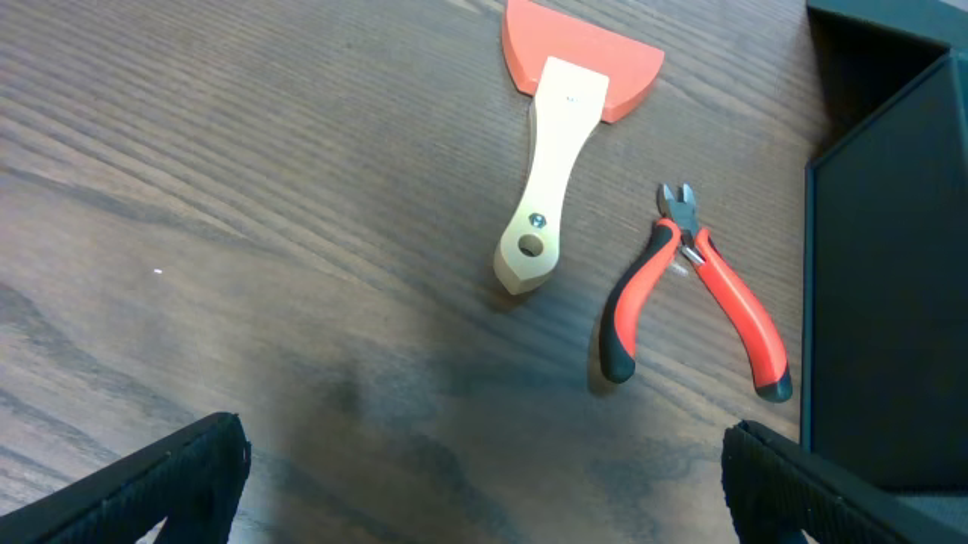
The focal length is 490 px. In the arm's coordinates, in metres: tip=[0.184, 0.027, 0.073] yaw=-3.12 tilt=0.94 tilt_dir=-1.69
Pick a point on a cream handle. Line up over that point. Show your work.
Cream handle: at (572, 88)
Spot straight below the gripper: (438, 481)
Offset right in the picture ≈ 0.055 m
Offset up in the picture ≈ 0.179 m
Picture right, in the arm's axes = (cos(yaw), sin(yaw)) = (cos(-3.12), sin(-3.12)) = (-1.000, -0.022)
Picture up, in the arm's axes = (-sin(yaw), cos(yaw)) = (0.022, -1.000)
Move = offset right · picture right + offset up · picture up = 0.055 · (-1.000, -0.022) + 0.179 · (0.022, -1.000) = (-0.051, -0.180) m
Goal = tip + move = (0.184, 0.027) + (-0.051, -0.180) = (0.133, -0.153) m
Distance to move = √((-0.051)² + (-0.180)²) = 0.187 m
Lined up already (within 0.02 m)? 0.187 ≥ 0.02, so no
